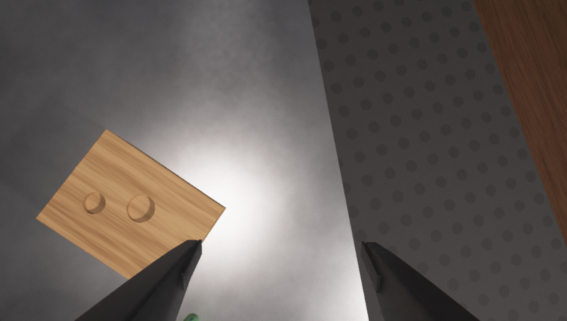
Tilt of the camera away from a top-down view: 10 degrees
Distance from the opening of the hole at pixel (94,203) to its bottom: 0.006 meters
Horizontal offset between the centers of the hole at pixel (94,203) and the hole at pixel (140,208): 0.033 meters
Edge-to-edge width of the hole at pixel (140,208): 0.020 meters
